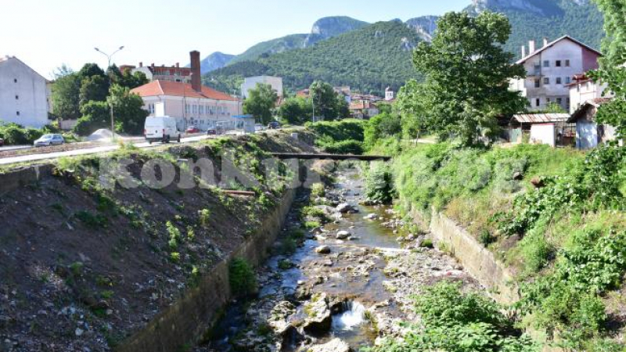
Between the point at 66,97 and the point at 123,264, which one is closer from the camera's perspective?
the point at 123,264

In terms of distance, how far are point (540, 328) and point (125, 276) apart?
11405 millimetres

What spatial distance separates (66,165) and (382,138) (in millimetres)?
57170

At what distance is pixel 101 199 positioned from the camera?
1723cm

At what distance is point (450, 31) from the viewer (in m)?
34.2

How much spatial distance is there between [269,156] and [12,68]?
36.5m

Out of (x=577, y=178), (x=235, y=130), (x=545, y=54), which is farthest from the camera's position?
(x=235, y=130)

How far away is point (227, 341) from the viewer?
50.6 ft

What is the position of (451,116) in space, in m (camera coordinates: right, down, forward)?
(9.65, -4.11, 34.44)

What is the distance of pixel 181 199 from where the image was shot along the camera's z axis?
73.2ft

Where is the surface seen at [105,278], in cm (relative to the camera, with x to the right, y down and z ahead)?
(-557, 276, 1330)

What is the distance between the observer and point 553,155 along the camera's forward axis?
2395cm

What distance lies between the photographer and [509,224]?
64.7ft

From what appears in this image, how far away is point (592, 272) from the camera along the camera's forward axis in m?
13.2

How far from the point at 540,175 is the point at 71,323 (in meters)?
18.9

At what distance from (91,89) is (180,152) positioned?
55.1 m

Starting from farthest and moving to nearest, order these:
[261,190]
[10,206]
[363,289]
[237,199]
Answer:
1. [261,190]
2. [237,199]
3. [363,289]
4. [10,206]

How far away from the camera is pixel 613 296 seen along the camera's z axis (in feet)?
41.3

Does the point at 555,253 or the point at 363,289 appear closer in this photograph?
the point at 555,253

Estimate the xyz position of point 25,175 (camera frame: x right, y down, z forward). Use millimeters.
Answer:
(-8794, -12, 15156)

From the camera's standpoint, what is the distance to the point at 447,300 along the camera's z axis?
1557 centimetres

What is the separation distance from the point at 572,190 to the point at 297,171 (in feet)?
111

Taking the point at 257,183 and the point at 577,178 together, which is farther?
the point at 257,183
